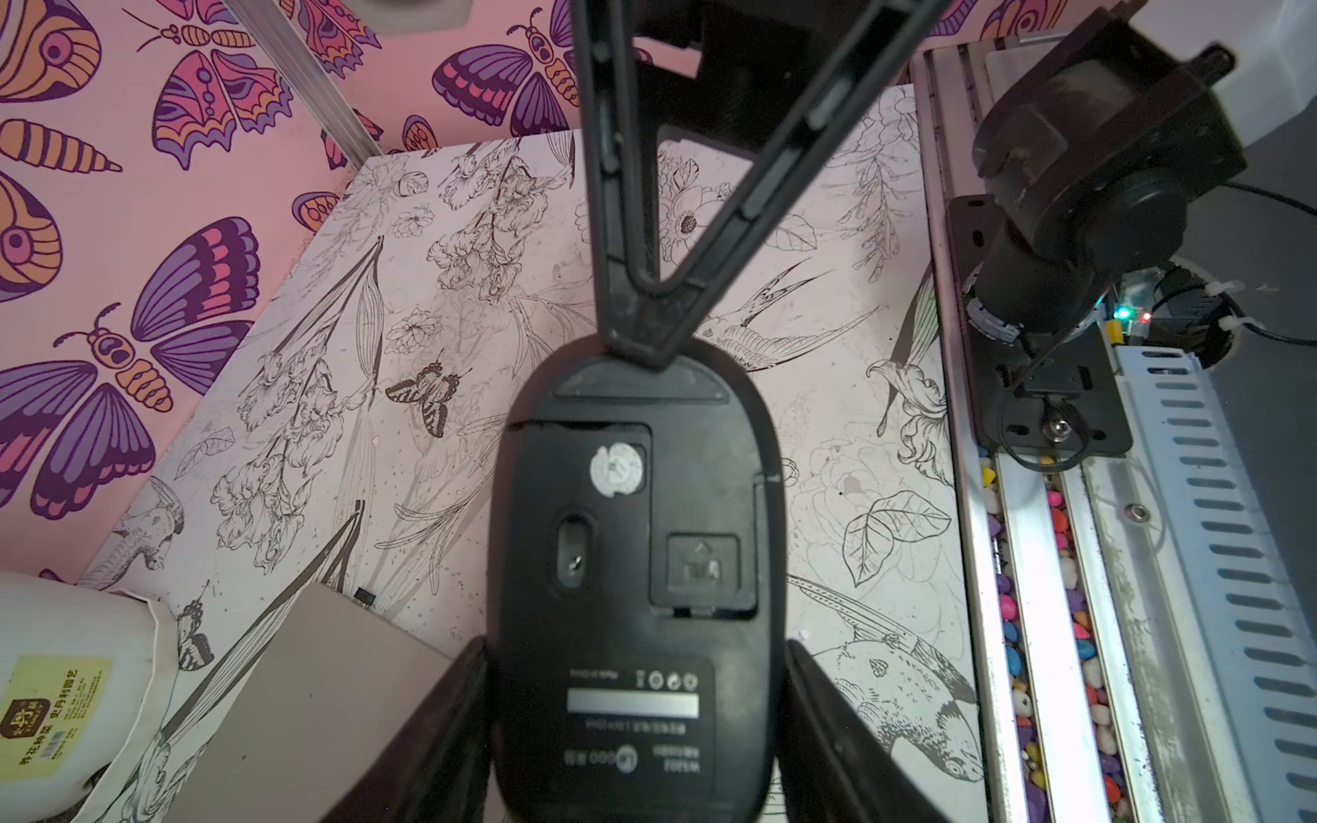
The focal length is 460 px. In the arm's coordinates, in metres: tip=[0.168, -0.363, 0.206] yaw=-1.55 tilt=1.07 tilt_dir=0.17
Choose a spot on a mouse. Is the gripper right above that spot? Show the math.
Mouse: pixel (634, 498)
Where the gripper would land: (637, 664)
Gap right in the picture ≈ 0.005 m
Gap up in the picture ≈ 0.024 m
Picture right, in the arm's axes = (cos(yaw), sin(yaw)) = (cos(-1.55), sin(-1.55)) = (0.021, -1.000)
Picture up, in the arm's axes = (-sin(yaw), cos(yaw)) = (1.000, 0.021)
Move = gap right × picture right + gap up × picture up = 0.005 × (0.021, -1.000) + 0.024 × (1.000, 0.021) = (0.024, -0.004) m
New position = tip + move = (0.168, -0.363) + (0.024, -0.004) = (0.192, -0.367) m
Distance to move = √(0.024² + (-0.004)²) = 0.024 m
Lined up (within 0.02 m)? 0.024 ≥ 0.02, so no
